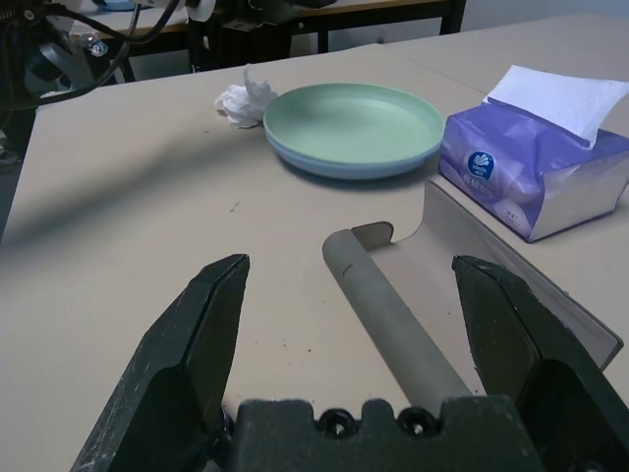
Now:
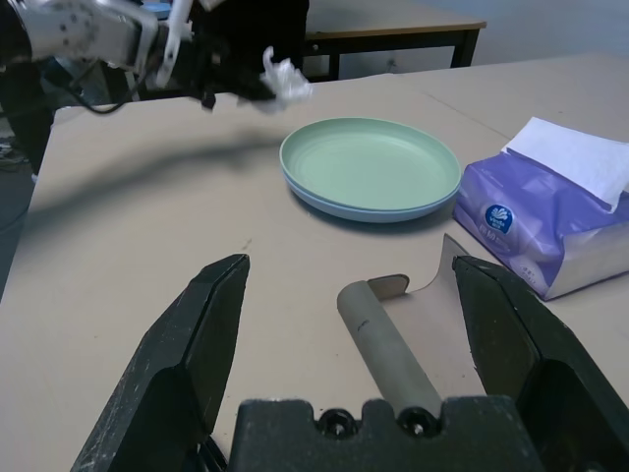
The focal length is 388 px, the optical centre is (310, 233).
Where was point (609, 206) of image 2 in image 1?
[588, 142]
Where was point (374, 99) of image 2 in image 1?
[360, 68]
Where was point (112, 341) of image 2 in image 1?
[103, 300]
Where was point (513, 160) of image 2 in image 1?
[494, 109]
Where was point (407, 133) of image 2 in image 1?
[391, 95]
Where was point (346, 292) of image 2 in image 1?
[330, 242]
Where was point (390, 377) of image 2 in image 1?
[374, 313]
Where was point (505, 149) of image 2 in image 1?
[486, 99]
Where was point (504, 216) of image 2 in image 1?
[486, 162]
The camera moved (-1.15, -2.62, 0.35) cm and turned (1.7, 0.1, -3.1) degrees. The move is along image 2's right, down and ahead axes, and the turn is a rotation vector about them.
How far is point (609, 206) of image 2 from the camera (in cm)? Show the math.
In image 1: (588, 142)
Lens distortion: small
Without the rotation = (588, 142) rotated by (-1.7, -0.1, 3.1) degrees = (590, 169)
Disparity in y = 169 - 206 = -37 px
Pixels from centre = 169 - 233 = -64 px
Depth = (focal length * move down - pixels from centre * move ahead) / disparity = (388 * (-2.62) - (-64) * 0.35) / (-37) = (-1016.56 - (-22.4)) / (-37) = -994.16 / (-37) = 26.9 cm
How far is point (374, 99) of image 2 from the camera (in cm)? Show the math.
In image 1: (360, 68)
Lens distortion: small
Without the rotation = (360, 68) rotated by (-1.7, -0.1, 3.1) degrees = (367, 84)
Disparity in y = 84 - 99 = -15 px
Pixels from centre = 84 - 233 = -149 px
Depth = (focal length * move down - pixels from centre * move ahead) / disparity = (388 * (-2.62) - (-149) * 0.35) / (-15) = (-1016.56 - (-52.15)) / (-15) = -964.41 / (-15) = 64.3 cm
